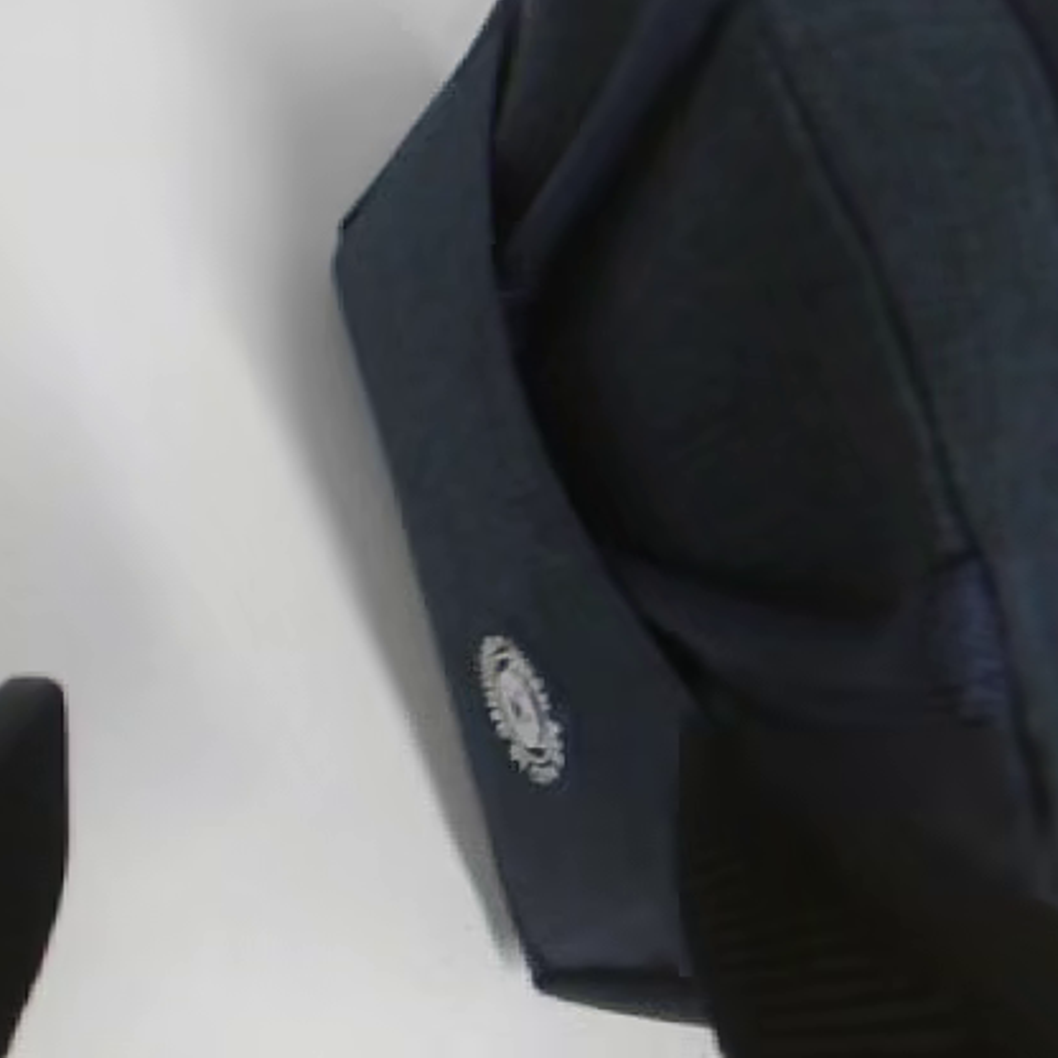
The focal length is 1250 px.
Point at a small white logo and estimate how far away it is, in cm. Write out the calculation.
Position in the image: (515, 690)
Endpoints: (491, 637), (549, 781)
Apparent size = √((549 − 491)² + (781 − 637)²) = 155 px
True size ≈ 3.4 cm
Distance from the camera = focal length × true size ÷ apparent size = 1250 × 3.4 ÷ 155 = 27.4 cm
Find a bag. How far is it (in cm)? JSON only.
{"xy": [751, 281], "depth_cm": 21.0}
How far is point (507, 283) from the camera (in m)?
0.273
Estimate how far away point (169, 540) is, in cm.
35.8
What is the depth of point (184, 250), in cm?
39.3
